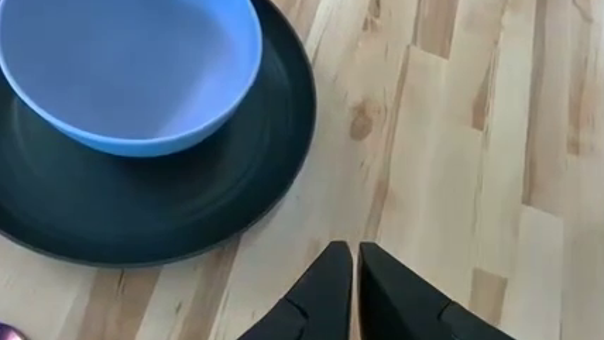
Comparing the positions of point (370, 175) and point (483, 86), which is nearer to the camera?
point (370, 175)

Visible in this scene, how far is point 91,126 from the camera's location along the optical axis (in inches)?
12.59

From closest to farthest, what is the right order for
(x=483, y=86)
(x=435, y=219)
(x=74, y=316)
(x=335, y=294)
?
(x=335, y=294) → (x=74, y=316) → (x=435, y=219) → (x=483, y=86)

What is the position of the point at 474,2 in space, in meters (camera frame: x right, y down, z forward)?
(0.180, -0.175, 0.474)

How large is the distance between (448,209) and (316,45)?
18.2 centimetres

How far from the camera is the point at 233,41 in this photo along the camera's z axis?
0.329m

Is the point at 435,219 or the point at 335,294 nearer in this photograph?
the point at 335,294

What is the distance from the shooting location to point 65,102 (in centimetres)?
31.2

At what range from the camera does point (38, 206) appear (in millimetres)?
307

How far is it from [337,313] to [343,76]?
35.0 cm

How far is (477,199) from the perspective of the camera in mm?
385

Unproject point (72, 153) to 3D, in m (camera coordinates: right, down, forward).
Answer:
(-0.160, -0.012, 0.324)

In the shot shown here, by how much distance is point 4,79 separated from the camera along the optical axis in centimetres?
32.6

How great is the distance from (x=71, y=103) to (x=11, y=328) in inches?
5.76

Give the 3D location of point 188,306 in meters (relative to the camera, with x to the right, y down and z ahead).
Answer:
(-0.076, 0.092, 0.306)

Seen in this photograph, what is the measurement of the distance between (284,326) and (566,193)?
423 millimetres

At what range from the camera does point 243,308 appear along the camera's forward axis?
1.025 ft

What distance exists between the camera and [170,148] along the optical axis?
287mm

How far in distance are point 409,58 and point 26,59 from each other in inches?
12.06

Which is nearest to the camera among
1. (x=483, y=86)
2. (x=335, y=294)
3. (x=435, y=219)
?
(x=335, y=294)

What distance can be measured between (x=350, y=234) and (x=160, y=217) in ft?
0.459

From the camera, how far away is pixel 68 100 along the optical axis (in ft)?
1.030

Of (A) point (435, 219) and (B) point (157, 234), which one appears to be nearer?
(B) point (157, 234)
